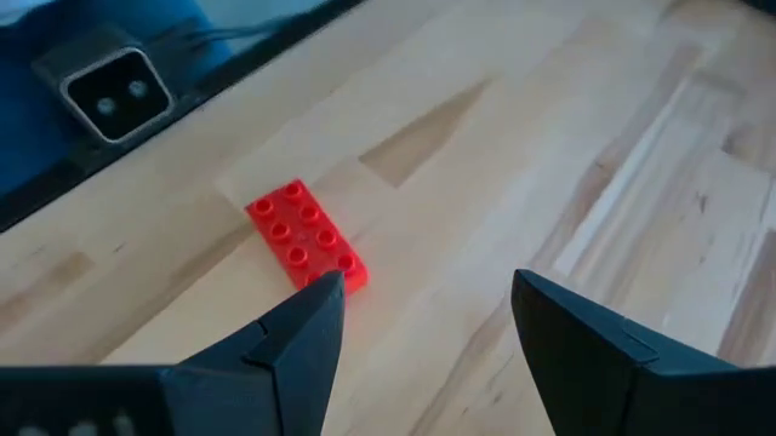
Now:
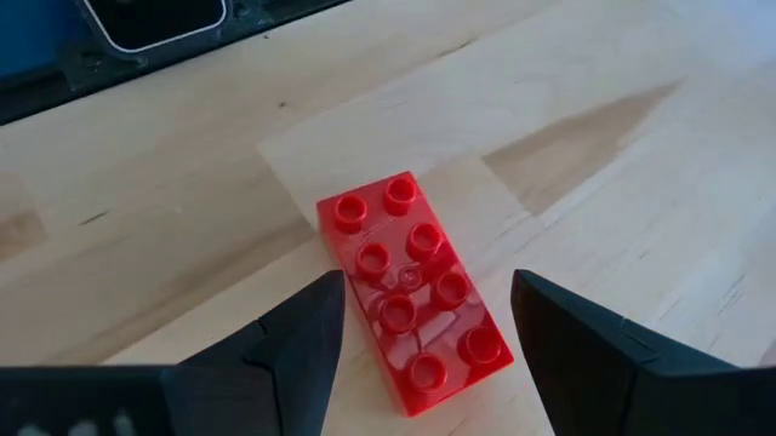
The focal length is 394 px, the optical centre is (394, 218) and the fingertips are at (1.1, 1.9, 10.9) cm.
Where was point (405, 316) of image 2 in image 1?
[300, 257]
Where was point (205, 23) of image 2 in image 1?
[160, 110]
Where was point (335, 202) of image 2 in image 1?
[253, 205]
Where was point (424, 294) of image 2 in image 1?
[311, 243]
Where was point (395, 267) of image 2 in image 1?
[293, 232]
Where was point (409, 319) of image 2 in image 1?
[303, 258]
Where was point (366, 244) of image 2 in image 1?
[275, 223]
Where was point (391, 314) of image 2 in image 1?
[293, 257]
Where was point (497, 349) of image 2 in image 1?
[353, 263]
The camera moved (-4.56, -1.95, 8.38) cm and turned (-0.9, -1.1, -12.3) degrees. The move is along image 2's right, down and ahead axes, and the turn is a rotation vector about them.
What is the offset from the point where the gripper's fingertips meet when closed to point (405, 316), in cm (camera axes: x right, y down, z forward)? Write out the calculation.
In image 1: (300, 257)
Lens distortion: small
Corrected for the turn = (300, 257) rotated by (0.9, 1.1, 12.3) degrees = (303, 231)
Parallax in x = 303 − 405 = -102 px
Pixels from centre = 303 − 394 = -91 px
Depth = (focal length × move right − pixels from centre × move ahead) / parallax = (394 × (-4.56) − (-91) × 8.38) / (-102) = (-1796.64 − (-762.58)) / (-102) = -1034.06 / (-102) = 10.1 cm
Right of the camera = (x − centre x) × depth / focal length = (405 − 394) × 10.1 / 394 = 0.3 cm
Down from the camera = (y − centre y) × depth / focal length = (316 − 218) × 10.1 / 394 = 2.5 cm
Offset = (right, down, depth) − fingertips = (0.3, 2.5, 10.1) − (1.1, 1.9, 10.9) = (-0.8, 0.6, -0.8) cm
Is that point where the fingertips would close? yes
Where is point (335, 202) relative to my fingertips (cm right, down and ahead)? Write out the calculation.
In image 1: (253, 205)
Lens distortion: small
Corrected for the turn = (253, 205) rotated by (0.9, 1.1, 12.3) degrees = (268, 170)
Parallax in x = 268 − 335 = -67 px
Pixels from centre = 268 − 394 = -126 px
Depth = (focal length × move right − pixels from centre × move ahead) / parallax = (394 × (-4.56) − (-126) × 8.38) / (-67) = (-1796.64 − (-1055.88)) / (-67) = -740.76 / (-67) = 11.1 cm
Right of the camera = (x − centre x) × depth / focal length = (335 − 394) × 11.1 / 394 = -1.7 cm
Down from the camera = (y − centre y) × depth / focal length = (202 − 218) × 11.1 / 394 = -0.5 cm
Offset = (right, down, depth) − fingertips = (-1.7, -0.5, 11.1) − (1.1, 1.9, 10.9) = (-2.8, -2.4, 0.2) cm
Is that point where the fingertips would close? no
